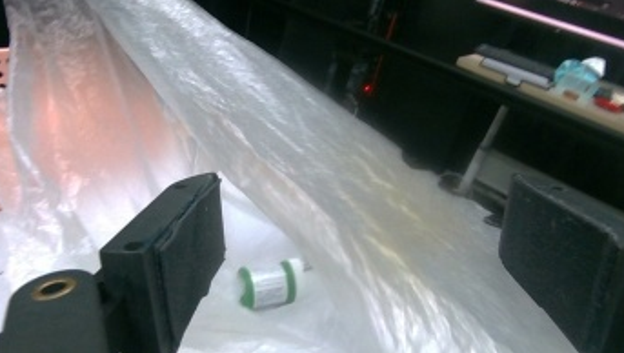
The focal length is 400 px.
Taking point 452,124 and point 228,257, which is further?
point 452,124

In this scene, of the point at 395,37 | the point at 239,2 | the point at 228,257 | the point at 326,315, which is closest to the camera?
the point at 326,315

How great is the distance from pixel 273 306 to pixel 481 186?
1.481 m

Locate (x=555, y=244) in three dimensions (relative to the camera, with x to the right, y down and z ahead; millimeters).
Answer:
(51, 14, 80)

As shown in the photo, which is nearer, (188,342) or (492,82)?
(188,342)

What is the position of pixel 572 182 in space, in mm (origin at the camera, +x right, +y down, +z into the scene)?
(980, 24, 1436)

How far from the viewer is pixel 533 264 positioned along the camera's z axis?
3.43 inches

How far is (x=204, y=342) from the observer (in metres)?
0.316

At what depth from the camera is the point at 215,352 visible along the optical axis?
0.309m

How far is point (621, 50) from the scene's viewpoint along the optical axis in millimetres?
1208

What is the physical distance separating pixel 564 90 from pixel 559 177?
50.3 cm

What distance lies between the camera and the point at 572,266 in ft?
0.249

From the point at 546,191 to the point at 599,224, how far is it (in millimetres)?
15

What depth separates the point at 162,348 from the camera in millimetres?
73

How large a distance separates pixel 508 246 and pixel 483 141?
1.593 meters

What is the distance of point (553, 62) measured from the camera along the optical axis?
4.582 feet

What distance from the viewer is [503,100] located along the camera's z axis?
38.33 inches

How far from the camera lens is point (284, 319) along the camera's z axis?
13.51 inches

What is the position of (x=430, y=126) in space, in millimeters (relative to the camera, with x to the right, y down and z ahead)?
(546, -230, 1801)

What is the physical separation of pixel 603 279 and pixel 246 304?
0.314m

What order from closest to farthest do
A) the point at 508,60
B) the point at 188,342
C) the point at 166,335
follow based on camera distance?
1. the point at 166,335
2. the point at 188,342
3. the point at 508,60

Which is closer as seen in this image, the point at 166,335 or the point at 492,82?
the point at 166,335

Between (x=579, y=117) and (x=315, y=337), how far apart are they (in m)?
0.903
